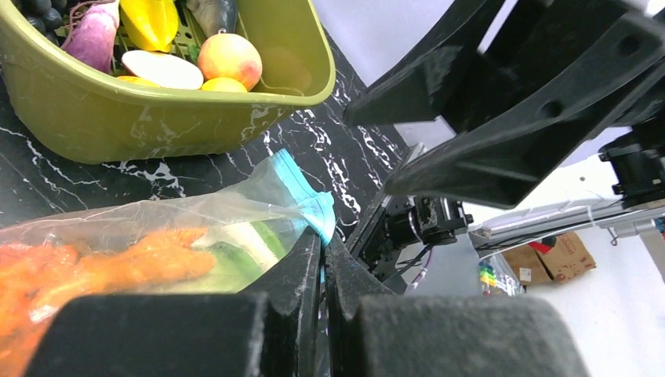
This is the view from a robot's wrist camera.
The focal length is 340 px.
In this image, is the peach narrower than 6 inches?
yes

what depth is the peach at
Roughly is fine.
15 inches

